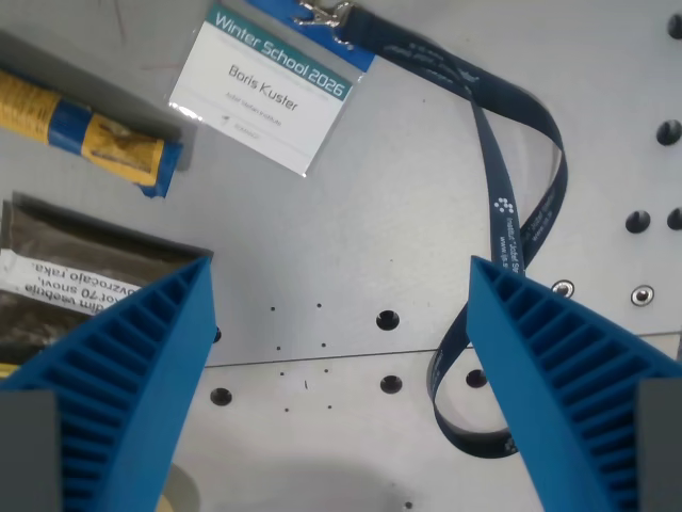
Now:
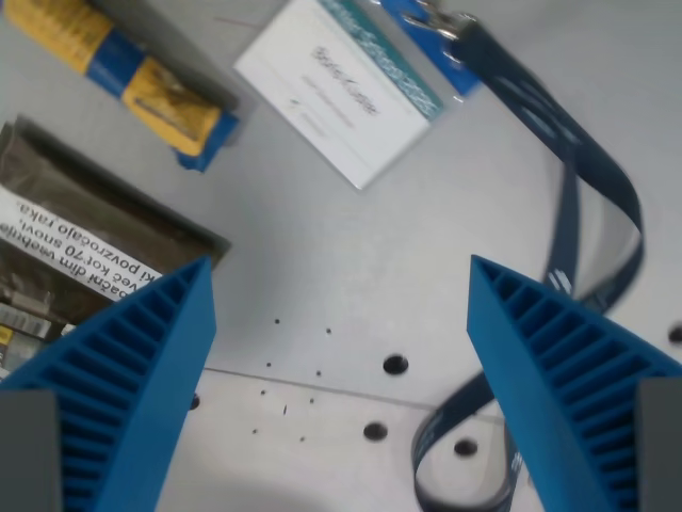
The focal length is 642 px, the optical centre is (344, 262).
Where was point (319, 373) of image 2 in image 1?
[324, 345]
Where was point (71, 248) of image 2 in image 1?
[86, 290]
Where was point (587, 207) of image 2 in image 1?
[505, 134]
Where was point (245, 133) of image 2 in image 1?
[195, 155]
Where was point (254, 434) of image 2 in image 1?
[286, 413]
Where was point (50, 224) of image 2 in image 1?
[63, 275]
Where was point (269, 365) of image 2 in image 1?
[278, 348]
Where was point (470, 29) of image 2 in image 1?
[350, 13]
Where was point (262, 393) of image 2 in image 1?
[281, 374]
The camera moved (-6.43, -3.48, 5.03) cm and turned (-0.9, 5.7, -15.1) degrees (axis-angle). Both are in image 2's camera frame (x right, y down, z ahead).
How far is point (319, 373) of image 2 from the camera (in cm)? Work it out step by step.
In image 1: (324, 345)
Lens distortion: small
Without the rotation = (324, 345) rotated by (0.9, -5.7, 15.1) degrees = (241, 319)
Disparity in x = 241 - 319 = -78 px
Pixels from centre = 241 - 344 = -103 px
Depth = (focal length · move right - pixels from centre · move ahead) / disparity = (642 · (-6.43) - (-103) · 5.03) / (-78) = (-4128.06 - (-518.09)) / (-78) = -3609.97 / (-78) = 46.3 cm
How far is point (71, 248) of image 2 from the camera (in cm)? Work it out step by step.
In image 1: (86, 290)
Lens distortion: small
Without the rotation = (86, 290) rotated by (0.9, -5.7, 15.1) degrees = (12, 201)
Disparity in x = 12 - 71 = -59 px
Pixels from centre = 12 - 344 = -332 px
Depth = (focal length · move right - pixels from centre · move ahead) / disparity = (642 · (-6.43) - (-332) · 5.03) / (-59) = (-4128.06 - (-1669.96)) / (-59) = -2458.1 / (-59) = 41.7 cm
